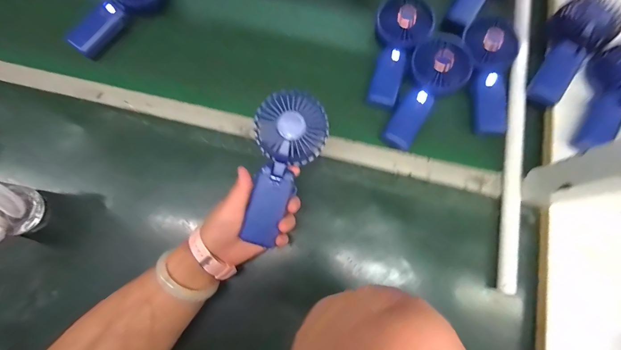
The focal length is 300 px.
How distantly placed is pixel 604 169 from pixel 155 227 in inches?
21.38

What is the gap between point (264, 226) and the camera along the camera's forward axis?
0.350 m

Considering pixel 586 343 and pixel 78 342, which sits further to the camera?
pixel 586 343

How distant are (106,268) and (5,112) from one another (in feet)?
0.837

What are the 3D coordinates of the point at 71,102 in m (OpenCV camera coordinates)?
(-0.341, -0.103, 0.433)

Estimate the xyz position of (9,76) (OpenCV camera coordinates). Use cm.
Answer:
(-42.9, -14.1, 43.2)

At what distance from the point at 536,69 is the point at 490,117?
0.095 m

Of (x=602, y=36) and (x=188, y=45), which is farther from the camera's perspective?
(x=188, y=45)

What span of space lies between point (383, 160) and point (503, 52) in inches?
9.71

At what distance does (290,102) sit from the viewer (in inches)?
13.06

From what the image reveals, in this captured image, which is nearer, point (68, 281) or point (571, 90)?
point (68, 281)

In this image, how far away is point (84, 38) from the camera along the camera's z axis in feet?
1.491

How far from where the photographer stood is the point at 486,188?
0.438m

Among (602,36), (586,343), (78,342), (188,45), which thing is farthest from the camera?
(188,45)

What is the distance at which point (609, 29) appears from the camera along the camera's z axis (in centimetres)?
43.2

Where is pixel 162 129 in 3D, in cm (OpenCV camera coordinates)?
(-21.4, -6.6, 43.7)

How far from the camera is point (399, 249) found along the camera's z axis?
0.407 meters

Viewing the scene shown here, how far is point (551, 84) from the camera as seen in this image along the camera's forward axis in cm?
43.6

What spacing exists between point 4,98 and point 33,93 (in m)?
0.034

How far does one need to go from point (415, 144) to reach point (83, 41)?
51.7 cm

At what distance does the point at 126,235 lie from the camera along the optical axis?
431mm

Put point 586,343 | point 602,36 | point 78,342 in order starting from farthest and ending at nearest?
point 602,36, point 586,343, point 78,342

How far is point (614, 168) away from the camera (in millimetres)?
288
